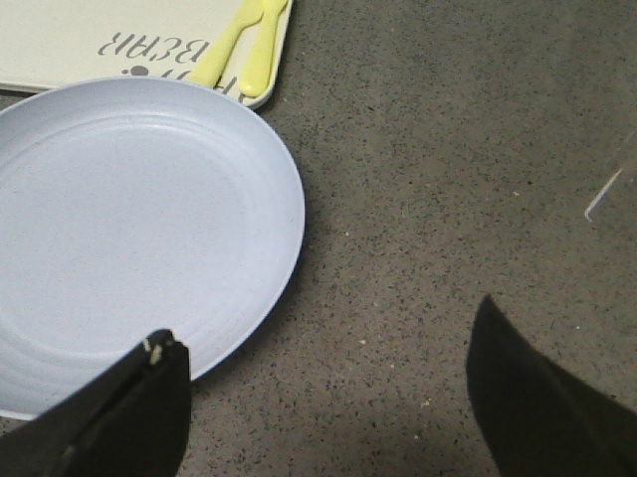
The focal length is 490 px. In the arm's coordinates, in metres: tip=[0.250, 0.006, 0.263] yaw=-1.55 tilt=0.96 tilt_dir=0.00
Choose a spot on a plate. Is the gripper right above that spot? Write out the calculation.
Plate: at (153, 209)
Going straight down, the gripper lands at: (322, 467)
Gap right in the picture ≈ -0.106 m
Gap up in the picture ≈ 0.149 m
Picture right, in the arm's axes = (cos(yaw), sin(yaw)) = (cos(-1.55), sin(-1.55)) = (0.021, -1.000)
Picture up, in the arm's axes = (-sin(yaw), cos(yaw)) = (1.000, 0.021)
Move = gap right × picture right + gap up × picture up = -0.106 × (0.021, -1.000) + 0.149 × (1.000, 0.021) = (0.147, 0.109) m
New position = tip + move = (0.250, 0.006) + (0.147, 0.109) = (0.397, 0.115) m
Distance to move = √(0.147² + 0.109²) = 0.183 m
Lined up (within 0.02 m)? 0.183 ≥ 0.02, so no
